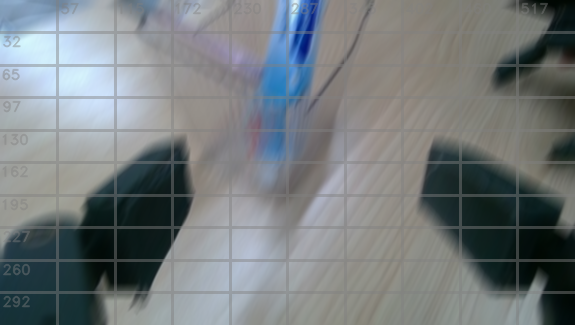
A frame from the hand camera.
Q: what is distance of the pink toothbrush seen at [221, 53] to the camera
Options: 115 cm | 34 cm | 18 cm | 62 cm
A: 18 cm
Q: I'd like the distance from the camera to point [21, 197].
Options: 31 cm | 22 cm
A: 22 cm
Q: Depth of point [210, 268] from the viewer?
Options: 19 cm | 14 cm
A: 19 cm
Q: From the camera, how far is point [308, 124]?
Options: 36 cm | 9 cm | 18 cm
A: 18 cm
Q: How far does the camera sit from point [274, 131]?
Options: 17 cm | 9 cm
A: 17 cm
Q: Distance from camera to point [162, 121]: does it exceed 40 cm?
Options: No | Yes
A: No
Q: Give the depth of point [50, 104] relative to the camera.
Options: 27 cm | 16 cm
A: 27 cm
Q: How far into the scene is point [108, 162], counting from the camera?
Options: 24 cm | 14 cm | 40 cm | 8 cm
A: 24 cm
